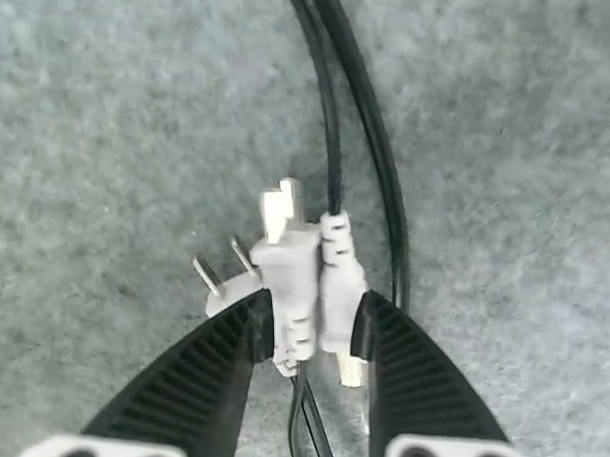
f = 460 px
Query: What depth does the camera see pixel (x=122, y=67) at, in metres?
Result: ~0.117 metres
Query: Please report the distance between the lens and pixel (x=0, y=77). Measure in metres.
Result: ~0.115 metres
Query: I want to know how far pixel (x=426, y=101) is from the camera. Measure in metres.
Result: ~0.123 metres
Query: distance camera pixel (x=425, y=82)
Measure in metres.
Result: ~0.121 metres
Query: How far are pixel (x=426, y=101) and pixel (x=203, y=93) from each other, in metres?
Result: ~0.059 metres
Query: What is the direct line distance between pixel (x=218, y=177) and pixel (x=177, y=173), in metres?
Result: ~0.012 metres
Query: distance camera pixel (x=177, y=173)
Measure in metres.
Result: ~0.128 metres
